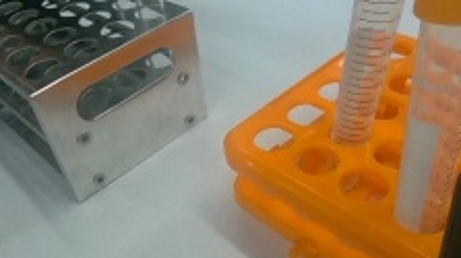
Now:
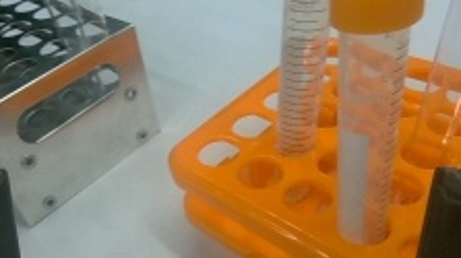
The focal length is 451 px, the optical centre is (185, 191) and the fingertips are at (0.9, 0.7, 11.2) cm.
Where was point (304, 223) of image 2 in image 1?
[360, 210]
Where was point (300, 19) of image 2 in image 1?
[371, 10]
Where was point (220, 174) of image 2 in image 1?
[275, 158]
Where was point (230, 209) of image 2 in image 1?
[283, 193]
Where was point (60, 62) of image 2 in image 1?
[121, 44]
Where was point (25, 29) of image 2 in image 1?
[84, 10]
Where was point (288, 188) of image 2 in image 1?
[343, 176]
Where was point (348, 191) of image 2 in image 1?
[410, 180]
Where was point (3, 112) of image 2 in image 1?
[64, 89]
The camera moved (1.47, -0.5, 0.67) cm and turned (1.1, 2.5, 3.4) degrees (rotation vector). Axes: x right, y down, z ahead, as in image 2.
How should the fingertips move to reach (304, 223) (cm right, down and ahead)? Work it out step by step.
Same point in image 1: (360, 210)
Lens distortion: small
With the camera's turn undone = (360, 210) rotated by (-1.1, -2.5, -3.4) degrees = (339, 209)
Disparity in x = 339 - 304 = 35 px
Pixels from centre = 339 - 185 = 154 px
Depth = (focal length · move right - pixels from centre · move ahead) / disparity = (451 · 1.47 - 154 · 0.67) / 35 = (662.97 - 103.18) / 35 = 559.79 / 35 = 16.0 cm
Right of the camera = (x - centre x) · depth / focal length = (304 - 185) · 16.0 / 451 = 4.2 cm
Down from the camera = (y - centre y) · depth / focal length = (223 - 191) · 16.0 / 451 = 1.1 cm
From the fingertips = (right, down, depth) - fingertips = (4.2, 1.1, 16.0) - (0.9, 0.7, 11.2) = (3.3, 0.4, 4.8) cm
Between the fingers? no
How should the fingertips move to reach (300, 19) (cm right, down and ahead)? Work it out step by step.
Same point in image 1: (371, 10)
Lens distortion: small
With the camera's turn undone = (371, 10) rotated by (-1.1, -2.5, -3.4) degrees = (337, 13)
Disparity in x = 337 - 300 = 37 px
Pixels from centre = 337 - 185 = 152 px
Depth = (focal length · move right - pixels from centre · move ahead) / disparity = (451 · 1.47 - 152 · 0.67) / 37 = (662.97 - 101.84) / 37 = 561.13 / 37 = 15.2 cm
Right of the camera = (x - centre x) · depth / focal length = (300 - 185) · 15.2 / 451 = 3.9 cm
Down from the camera = (y - centre y) · depth / focal length = (19 - 191) · 15.2 / 451 = -5.8 cm
From the fingertips = (right, down, depth) - fingertips = (3.9, -5.8, 15.2) - (0.9, 0.7, 11.2) = (3.0, -6.5, 4.0) cm
Between the fingers? no
